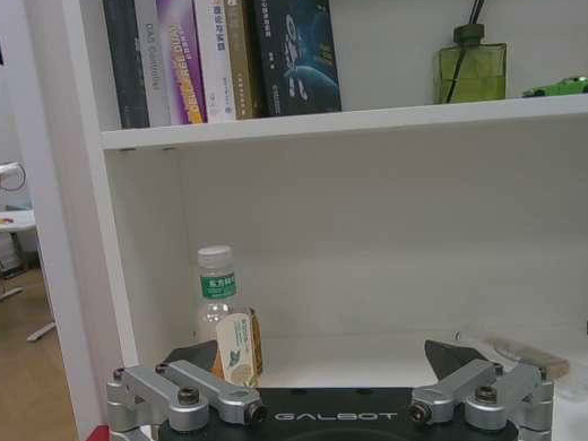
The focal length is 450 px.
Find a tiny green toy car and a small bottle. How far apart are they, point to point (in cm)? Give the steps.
Tiny green toy car: pixel (572, 85), depth ≈ 45.2 cm
Small bottle: pixel (469, 68), depth ≈ 61.4 cm
Difference across the image ≈ 9.3 cm
Depth difference = 61.4 - 45.2 = 16.2 cm
Distance = √(difference across the image² + depth difference²) = √(9.3² + 16.2²) = 18.7 cm
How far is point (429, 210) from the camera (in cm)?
69.9
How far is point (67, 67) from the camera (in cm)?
61.8
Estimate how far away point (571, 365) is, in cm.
59.5
